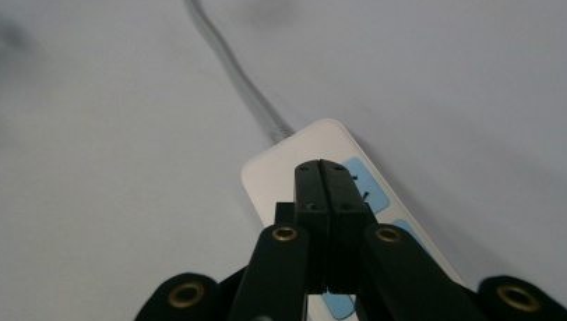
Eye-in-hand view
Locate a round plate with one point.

not in the image

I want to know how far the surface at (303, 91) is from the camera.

23.2 cm

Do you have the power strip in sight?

yes

